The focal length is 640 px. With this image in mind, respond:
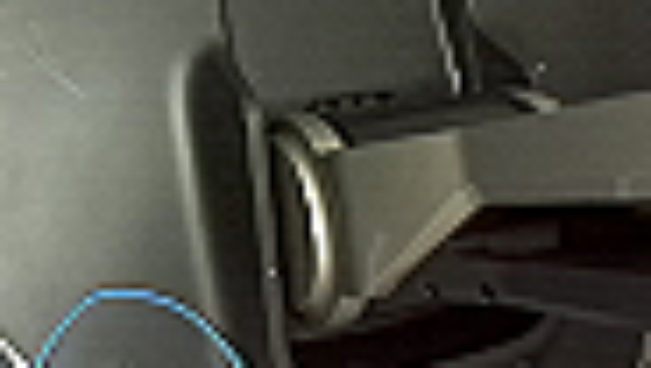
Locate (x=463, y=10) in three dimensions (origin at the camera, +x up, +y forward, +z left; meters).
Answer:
(0.130, 0.490, -0.100)

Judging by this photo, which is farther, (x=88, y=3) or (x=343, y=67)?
(x=343, y=67)

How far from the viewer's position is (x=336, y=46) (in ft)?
1.541

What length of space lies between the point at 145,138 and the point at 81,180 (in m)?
0.046

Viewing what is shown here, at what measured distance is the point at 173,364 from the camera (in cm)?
37.6

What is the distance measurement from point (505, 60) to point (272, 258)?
0.806 feet

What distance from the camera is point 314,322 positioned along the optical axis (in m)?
0.358

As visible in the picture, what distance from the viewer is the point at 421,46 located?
19.56 inches

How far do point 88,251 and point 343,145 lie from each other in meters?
0.161

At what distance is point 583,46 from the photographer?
1.729ft

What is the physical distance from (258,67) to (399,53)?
0.373ft

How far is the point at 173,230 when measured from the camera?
14.91 inches

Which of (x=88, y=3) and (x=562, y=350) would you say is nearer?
(x=88, y=3)

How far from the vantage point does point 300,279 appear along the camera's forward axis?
1.175 feet

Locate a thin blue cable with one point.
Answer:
(123, 293)

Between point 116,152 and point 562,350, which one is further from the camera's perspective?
point 562,350

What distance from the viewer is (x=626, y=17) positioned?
21.59 inches

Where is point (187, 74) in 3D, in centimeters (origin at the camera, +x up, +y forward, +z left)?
(6.9, 38.7, 8.6)
